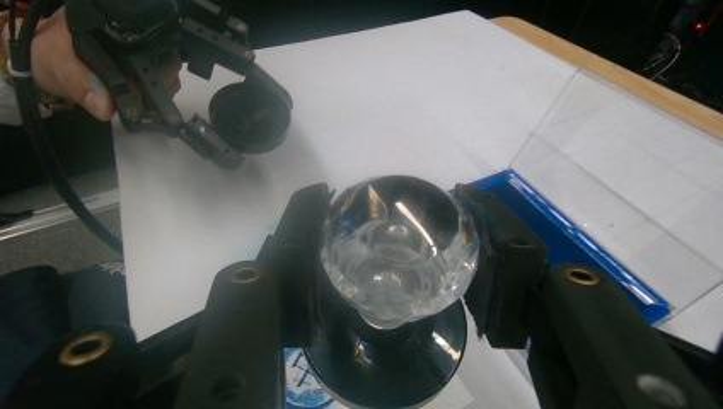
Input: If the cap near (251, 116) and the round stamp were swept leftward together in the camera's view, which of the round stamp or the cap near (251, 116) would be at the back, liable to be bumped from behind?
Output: the round stamp
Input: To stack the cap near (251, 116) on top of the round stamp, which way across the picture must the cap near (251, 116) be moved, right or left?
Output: right
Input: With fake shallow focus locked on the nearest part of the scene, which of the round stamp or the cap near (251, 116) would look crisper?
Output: the round stamp
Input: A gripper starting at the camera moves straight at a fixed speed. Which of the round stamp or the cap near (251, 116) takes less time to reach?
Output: the round stamp
